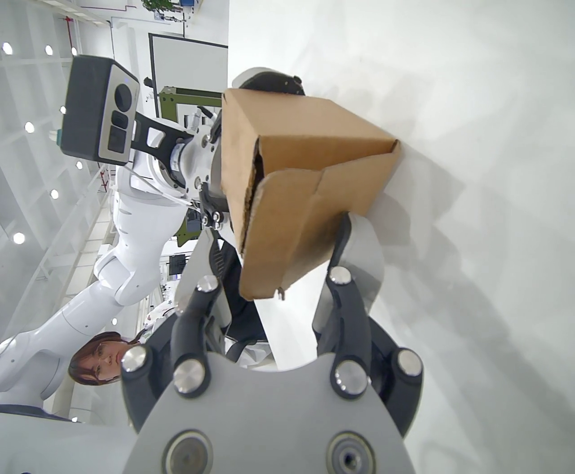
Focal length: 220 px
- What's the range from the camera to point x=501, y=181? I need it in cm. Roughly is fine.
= 8
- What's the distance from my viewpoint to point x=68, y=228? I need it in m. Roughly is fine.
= 4.39
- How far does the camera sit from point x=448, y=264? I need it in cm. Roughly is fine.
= 10
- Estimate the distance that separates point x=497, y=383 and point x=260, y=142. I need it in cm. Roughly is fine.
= 14
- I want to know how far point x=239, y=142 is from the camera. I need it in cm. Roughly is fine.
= 11
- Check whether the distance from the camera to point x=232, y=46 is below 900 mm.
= Yes.
